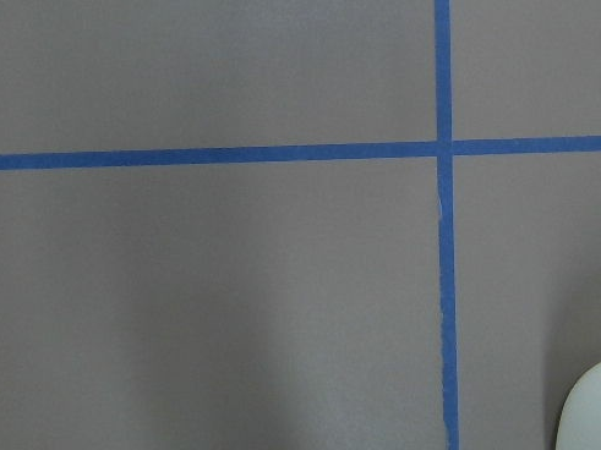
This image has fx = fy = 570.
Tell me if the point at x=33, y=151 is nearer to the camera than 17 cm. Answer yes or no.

No.

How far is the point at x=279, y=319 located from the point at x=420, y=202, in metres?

0.121

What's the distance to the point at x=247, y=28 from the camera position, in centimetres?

36.7

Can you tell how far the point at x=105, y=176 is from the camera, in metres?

0.374

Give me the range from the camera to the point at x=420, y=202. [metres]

0.368

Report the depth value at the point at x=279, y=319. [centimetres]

37.4

